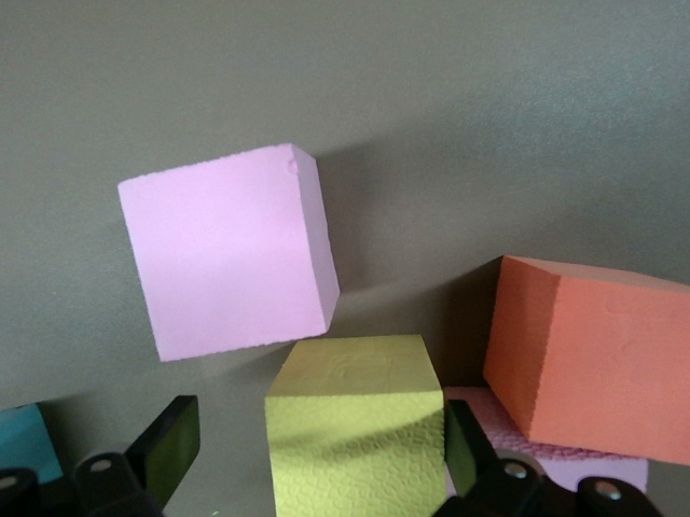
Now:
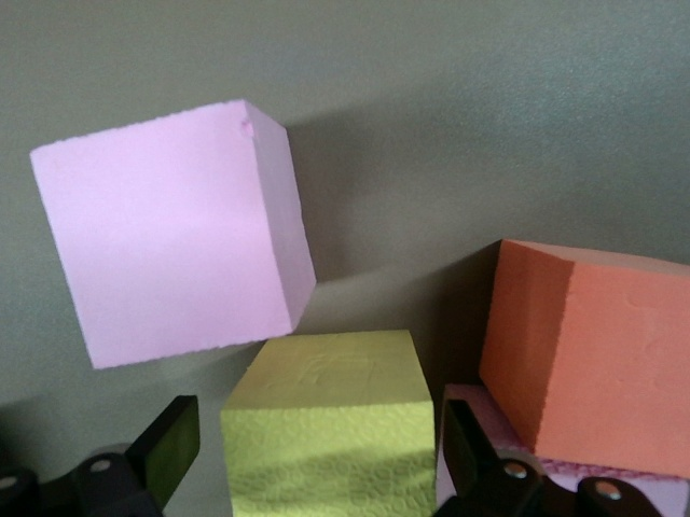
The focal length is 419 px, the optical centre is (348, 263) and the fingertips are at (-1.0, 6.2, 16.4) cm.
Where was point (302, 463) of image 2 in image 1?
[333, 442]
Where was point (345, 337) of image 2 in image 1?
[365, 340]
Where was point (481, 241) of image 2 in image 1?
[485, 257]
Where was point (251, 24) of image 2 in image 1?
[289, 72]
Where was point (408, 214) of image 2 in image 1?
[420, 233]
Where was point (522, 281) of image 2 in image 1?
[519, 292]
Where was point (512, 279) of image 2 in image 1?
[511, 290]
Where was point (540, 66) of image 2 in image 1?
[535, 106]
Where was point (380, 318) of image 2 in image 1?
[396, 323]
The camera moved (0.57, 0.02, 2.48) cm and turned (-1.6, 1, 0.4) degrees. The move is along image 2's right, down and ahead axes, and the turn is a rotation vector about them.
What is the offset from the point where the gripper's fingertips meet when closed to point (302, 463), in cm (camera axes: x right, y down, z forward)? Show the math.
Match in image 1: (333, 442)
Lens distortion: small
Corrected for the turn = (333, 442) rotated by (1.6, -1, -0.4) degrees = (327, 429)
Disparity in y = 429 - 463 = -34 px
Pixels from centre = 429 - 263 = 166 px
Depth = (focal length * move down - pixels from centre * move ahead) / disparity = (419 * 0.02 - 166 * 2.48) / (-34) = (8.38 - 411.68) / (-34) = -403.3 / (-34) = 11.9 cm
Right of the camera = (x - centre x) * depth / focal length = (302 - 348) * 11.9 / 419 = -1.3 cm
Down from the camera = (y - centre y) * depth / focal length = (463 - 263) * 11.9 / 419 = 5.7 cm
Offset = (right, down, depth) - fingertips = (-1.3, 5.7, 11.9) - (-1.0, 6.2, 16.4) = (-0.3, -0.5, -4.5) cm
Between the fingers? maybe
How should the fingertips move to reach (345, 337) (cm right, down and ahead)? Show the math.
Match in image 1: (365, 340)
Lens distortion: small
Corrected for the turn = (365, 340) rotated by (1.6, -1, -0.4) degrees = (358, 328)
Disparity in x = 358 - 345 = 13 px
Pixels from centre = 358 - 348 = 10 px
Depth = (focal length * move right - pixels from centre * move ahead) / disparity = (419 * 0.57 - 10 * 2.48) / 13 = (238.83 - 24.8) / 13 = 214.03 / 13 = 16.5 cm
Right of the camera = (x - centre x) * depth / focal length = (345 - 348) * 16.5 / 419 = -0.1 cm
Down from the camera = (y - centre y) * depth / focal length = (337 - 263) * 16.5 / 419 = 2.9 cm
Offset = (right, down, depth) - fingertips = (-0.1, 2.9, 16.5) - (-1.0, 6.2, 16.4) = (0.9, -3.3, 0.1) cm
Between the fingers? no
